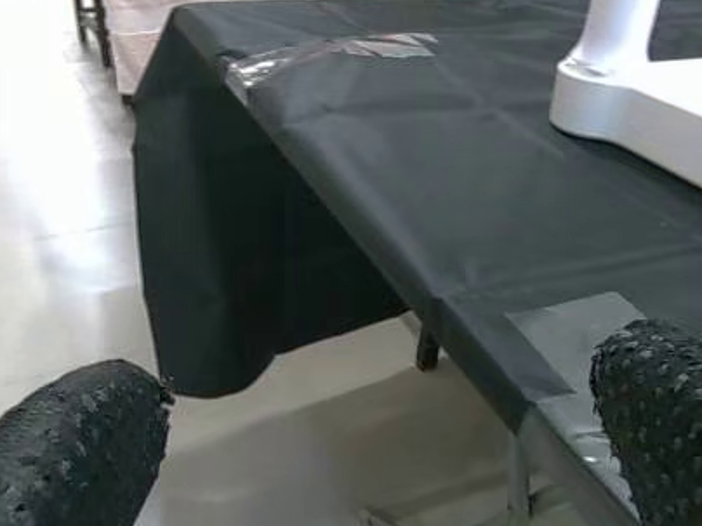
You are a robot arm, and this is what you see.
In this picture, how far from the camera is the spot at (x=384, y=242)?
358mm

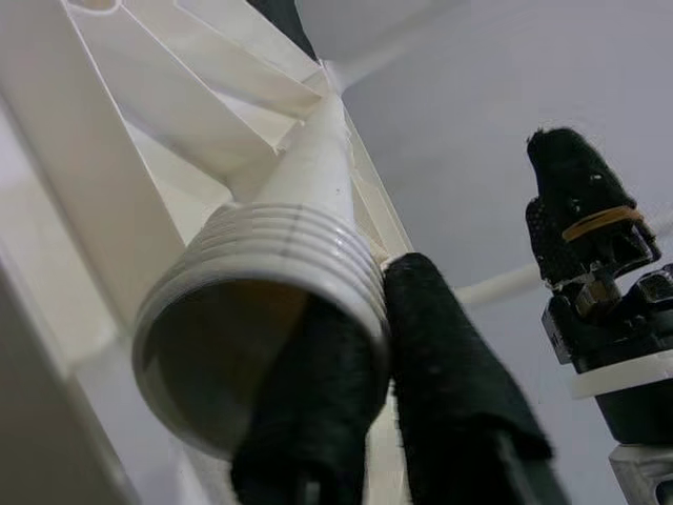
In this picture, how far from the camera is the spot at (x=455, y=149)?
783mm

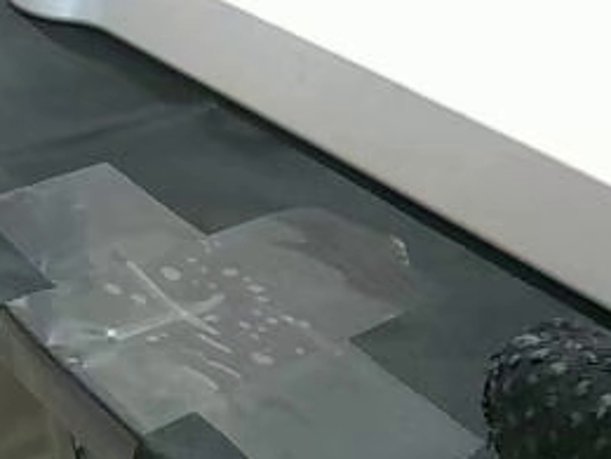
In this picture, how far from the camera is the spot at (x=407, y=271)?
327mm

